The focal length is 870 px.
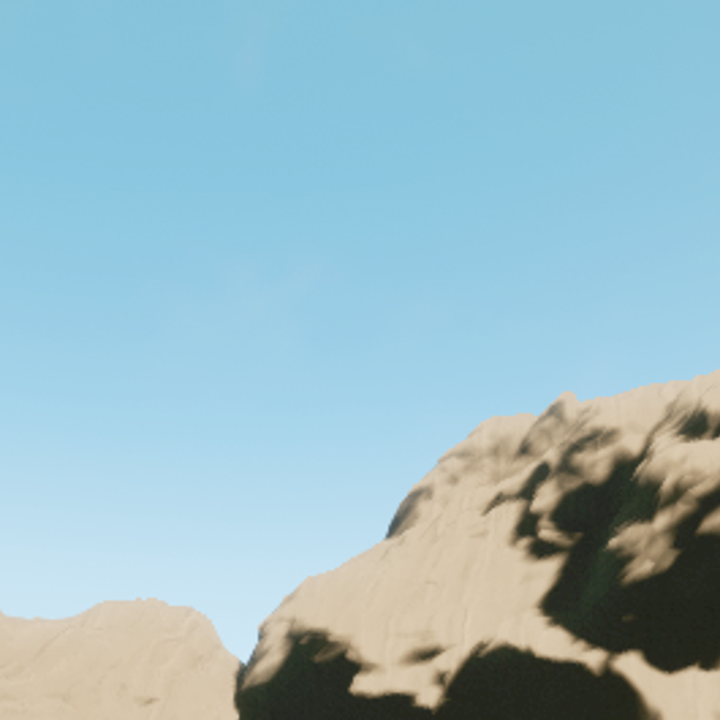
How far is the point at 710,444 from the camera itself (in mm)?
39366

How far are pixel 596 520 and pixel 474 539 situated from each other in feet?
23.2

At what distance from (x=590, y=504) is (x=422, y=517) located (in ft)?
44.4

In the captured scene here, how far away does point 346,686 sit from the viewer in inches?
1765

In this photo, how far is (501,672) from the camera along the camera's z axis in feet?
130

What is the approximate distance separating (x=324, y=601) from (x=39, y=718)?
1726 centimetres

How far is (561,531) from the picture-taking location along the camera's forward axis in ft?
154

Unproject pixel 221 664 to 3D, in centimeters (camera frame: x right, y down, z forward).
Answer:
(-843, 1865, 4981)

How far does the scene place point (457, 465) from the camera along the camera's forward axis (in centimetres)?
5946

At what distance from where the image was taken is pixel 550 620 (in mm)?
39902

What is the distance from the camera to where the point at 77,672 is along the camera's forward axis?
43248mm

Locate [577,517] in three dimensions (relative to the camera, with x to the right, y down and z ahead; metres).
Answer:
(11.49, 8.90, 47.65)

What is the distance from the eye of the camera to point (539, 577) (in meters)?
45.7

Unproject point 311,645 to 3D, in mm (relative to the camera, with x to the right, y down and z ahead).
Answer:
(-2743, 16175, 46663)

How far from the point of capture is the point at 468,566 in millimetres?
48038

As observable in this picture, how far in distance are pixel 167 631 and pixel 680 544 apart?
29.7 m

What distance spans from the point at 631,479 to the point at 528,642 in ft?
32.0
